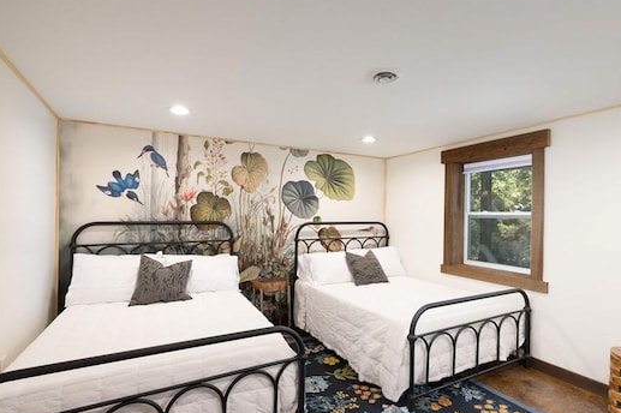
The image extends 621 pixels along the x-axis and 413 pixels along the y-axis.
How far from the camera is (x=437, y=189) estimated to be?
3639 mm

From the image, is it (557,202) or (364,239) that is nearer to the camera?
(557,202)

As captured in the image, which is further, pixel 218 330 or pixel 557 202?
pixel 557 202

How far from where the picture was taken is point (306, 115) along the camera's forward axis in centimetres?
266

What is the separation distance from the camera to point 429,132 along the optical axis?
3082 millimetres

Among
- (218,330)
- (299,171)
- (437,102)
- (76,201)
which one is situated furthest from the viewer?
(299,171)

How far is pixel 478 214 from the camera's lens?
11.1ft

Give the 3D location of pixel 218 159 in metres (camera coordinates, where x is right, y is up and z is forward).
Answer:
(-0.97, 0.49, 3.42)

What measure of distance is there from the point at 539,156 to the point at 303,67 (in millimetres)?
2250

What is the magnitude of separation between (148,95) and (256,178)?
1.50 m

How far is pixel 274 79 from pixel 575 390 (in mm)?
3155

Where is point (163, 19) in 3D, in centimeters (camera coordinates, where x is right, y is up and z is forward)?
(-62, 79, 140)

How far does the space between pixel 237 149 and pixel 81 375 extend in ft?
8.33

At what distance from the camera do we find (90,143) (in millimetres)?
2944

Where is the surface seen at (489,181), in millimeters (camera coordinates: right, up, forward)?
(1920, 259, 3328)

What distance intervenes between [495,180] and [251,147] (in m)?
2.65

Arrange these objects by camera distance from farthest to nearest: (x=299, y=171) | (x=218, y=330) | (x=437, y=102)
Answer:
(x=299, y=171) > (x=437, y=102) > (x=218, y=330)

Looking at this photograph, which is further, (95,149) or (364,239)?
(364,239)

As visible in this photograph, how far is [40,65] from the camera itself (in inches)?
73.3

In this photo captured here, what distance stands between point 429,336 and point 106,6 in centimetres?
251

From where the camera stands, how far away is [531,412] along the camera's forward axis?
202 cm

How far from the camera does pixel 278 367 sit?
1692mm

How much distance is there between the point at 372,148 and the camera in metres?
3.84
